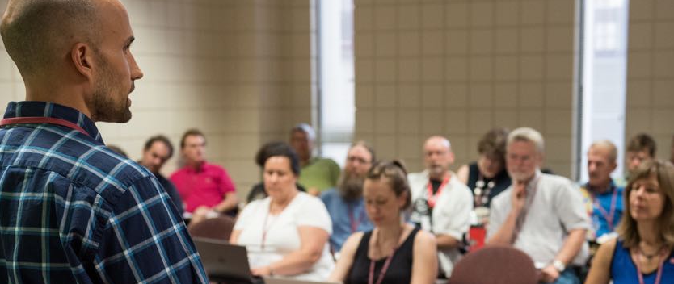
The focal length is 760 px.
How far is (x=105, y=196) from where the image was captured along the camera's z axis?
1.02 meters

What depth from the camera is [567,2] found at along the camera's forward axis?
6736mm

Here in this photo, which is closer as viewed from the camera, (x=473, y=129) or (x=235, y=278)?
(x=235, y=278)

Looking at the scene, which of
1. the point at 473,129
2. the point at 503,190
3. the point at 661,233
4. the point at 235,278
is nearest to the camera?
the point at 661,233

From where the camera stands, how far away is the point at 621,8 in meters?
6.67

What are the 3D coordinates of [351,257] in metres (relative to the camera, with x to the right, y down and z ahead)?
(0.07, 0.56, 3.64)

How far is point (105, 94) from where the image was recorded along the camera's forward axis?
3.72 ft

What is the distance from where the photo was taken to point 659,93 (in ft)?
21.4

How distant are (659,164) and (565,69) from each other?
3736mm

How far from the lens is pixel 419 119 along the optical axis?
7.41 metres

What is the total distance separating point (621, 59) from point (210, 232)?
4.04m

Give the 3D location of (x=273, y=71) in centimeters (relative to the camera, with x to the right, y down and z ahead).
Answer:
(-66, -74, 793)

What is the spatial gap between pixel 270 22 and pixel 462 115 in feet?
7.29

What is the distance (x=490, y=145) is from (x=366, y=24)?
2349 mm

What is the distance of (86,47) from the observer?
110cm

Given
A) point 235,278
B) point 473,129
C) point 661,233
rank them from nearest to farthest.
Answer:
1. point 661,233
2. point 235,278
3. point 473,129

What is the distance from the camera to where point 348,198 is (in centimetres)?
522

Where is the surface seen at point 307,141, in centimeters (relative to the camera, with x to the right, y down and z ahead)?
(-27, 0, 701)

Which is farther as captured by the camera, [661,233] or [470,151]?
[470,151]

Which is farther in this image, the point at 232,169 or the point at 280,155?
the point at 232,169

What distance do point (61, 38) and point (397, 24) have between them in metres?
6.49

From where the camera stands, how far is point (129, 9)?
22.2 feet

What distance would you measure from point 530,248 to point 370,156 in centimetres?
159
